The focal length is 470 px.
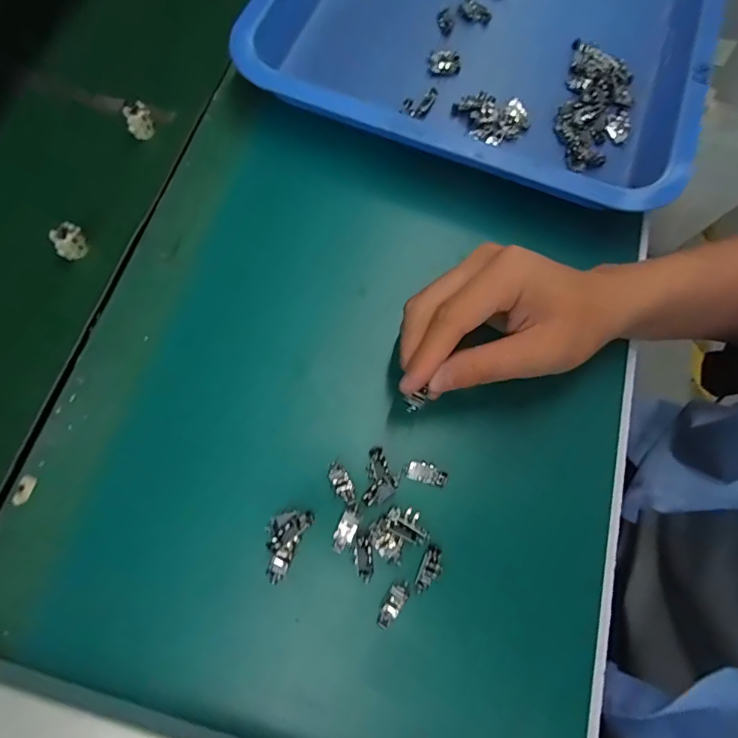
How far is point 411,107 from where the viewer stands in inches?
14.61

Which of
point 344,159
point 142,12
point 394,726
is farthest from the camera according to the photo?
point 142,12

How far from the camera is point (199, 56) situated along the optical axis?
2.250ft

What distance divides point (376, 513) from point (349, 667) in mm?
85

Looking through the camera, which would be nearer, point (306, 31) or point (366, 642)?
point (366, 642)

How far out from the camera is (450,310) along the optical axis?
10.00 inches

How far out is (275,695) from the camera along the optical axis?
248 mm

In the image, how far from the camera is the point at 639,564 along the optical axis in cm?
35.7

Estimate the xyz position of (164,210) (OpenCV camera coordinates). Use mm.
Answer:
(-156, -121, 363)

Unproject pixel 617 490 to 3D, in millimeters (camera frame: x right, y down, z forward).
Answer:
(154, 75, 294)

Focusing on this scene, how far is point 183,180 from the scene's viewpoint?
14.37 inches

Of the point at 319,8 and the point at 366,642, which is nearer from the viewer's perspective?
the point at 366,642

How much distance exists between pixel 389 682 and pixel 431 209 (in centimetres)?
32.2

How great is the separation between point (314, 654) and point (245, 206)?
0.316m

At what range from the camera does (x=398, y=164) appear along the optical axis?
0.363 metres

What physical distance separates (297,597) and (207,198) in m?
0.296

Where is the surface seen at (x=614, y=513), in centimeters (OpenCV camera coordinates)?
(15.0, 8.8, 29.0)

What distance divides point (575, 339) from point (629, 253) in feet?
0.462

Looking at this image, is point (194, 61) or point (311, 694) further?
point (194, 61)

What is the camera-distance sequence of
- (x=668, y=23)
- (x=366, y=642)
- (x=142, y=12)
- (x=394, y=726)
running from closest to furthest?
(x=394, y=726), (x=366, y=642), (x=668, y=23), (x=142, y=12)

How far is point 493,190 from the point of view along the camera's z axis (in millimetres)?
355

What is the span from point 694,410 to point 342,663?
0.334 meters

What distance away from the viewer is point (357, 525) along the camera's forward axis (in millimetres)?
274
